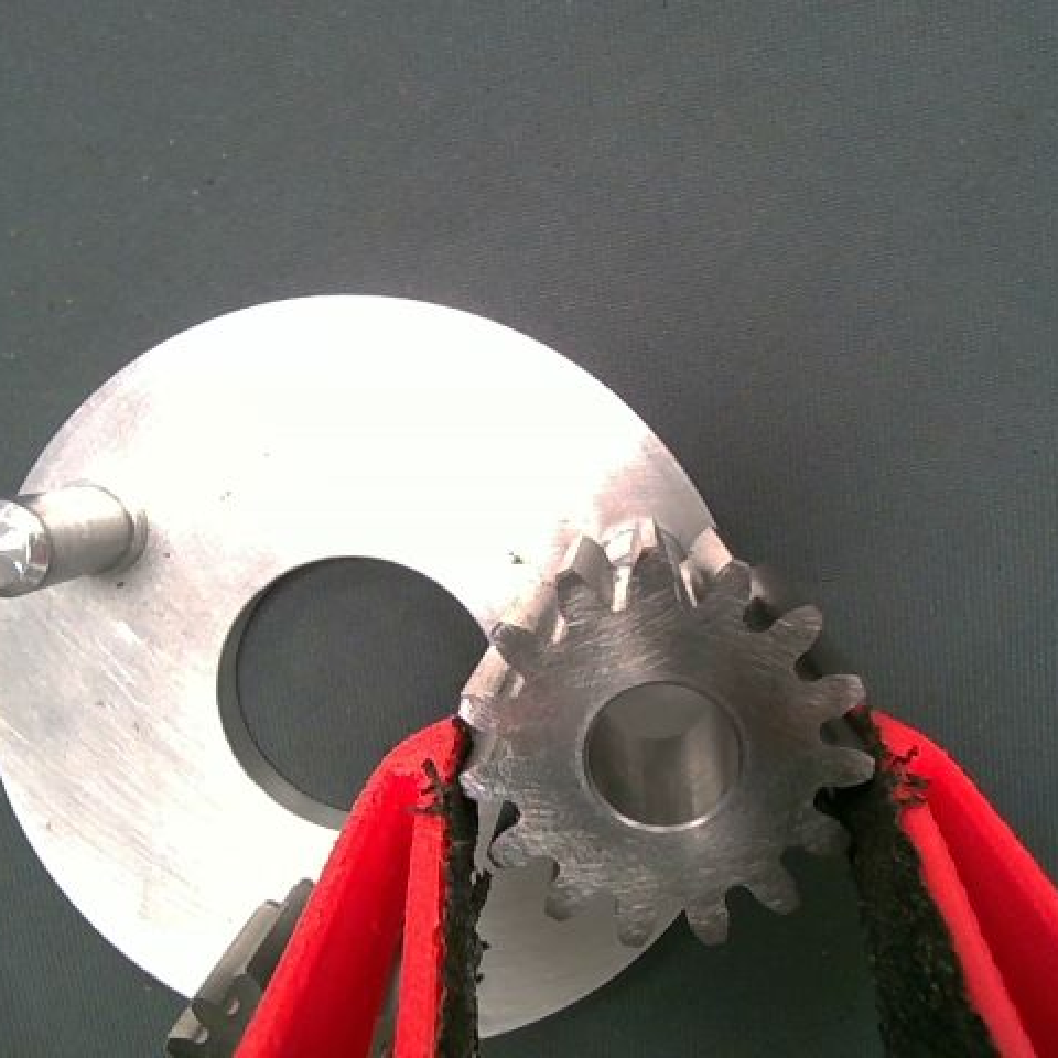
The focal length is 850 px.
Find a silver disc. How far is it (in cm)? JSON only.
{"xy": [289, 435], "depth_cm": 14.0}
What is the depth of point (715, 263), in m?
0.14
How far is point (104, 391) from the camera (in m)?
0.14
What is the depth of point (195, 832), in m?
0.15
